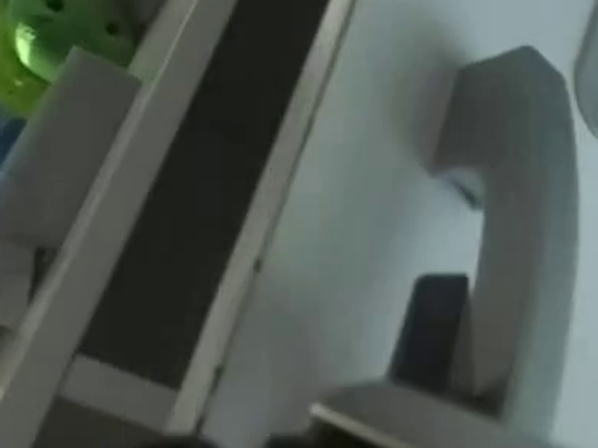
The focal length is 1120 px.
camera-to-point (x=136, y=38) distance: 373 millimetres
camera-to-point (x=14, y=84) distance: 376 millimetres
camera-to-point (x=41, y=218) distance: 269 millimetres
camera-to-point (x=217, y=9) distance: 266 millimetres
